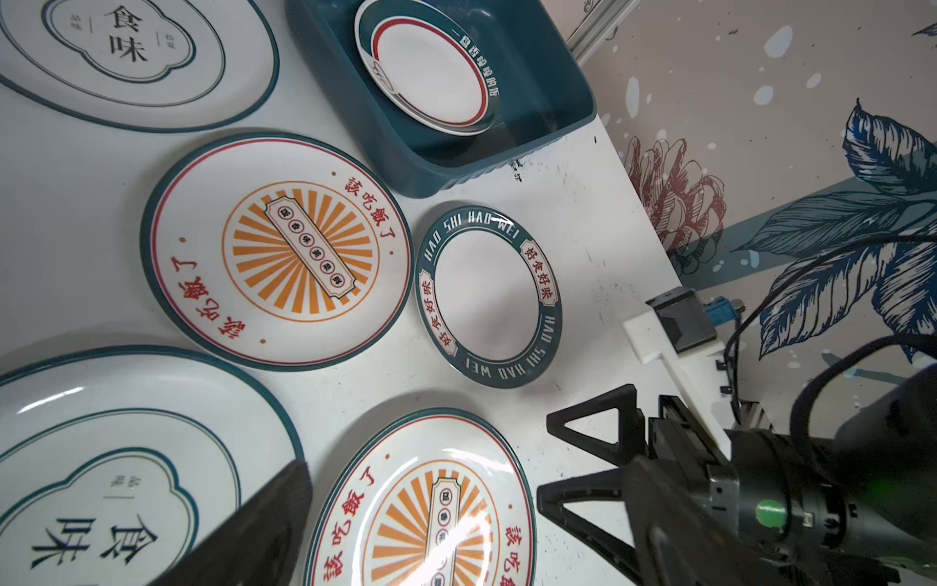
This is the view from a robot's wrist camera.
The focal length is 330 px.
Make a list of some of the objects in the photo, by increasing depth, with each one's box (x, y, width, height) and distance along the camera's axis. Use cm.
small plate with teal rim: [0, 346, 304, 240], 18.0 cm
white oval plate: [0, 0, 279, 131], 24.3 cm
white plate with orange sunburst: [141, 132, 271, 238], 24.8 cm
white plate with orange sunburst: [303, 408, 233, 178], 26.2 cm
small plate with teal rim: [416, 206, 146, 182], 35.5 cm
small plate with teal rim: [354, 0, 146, 136], 38.3 cm
teal plastic bin: [285, 0, 311, 198], 49.4 cm

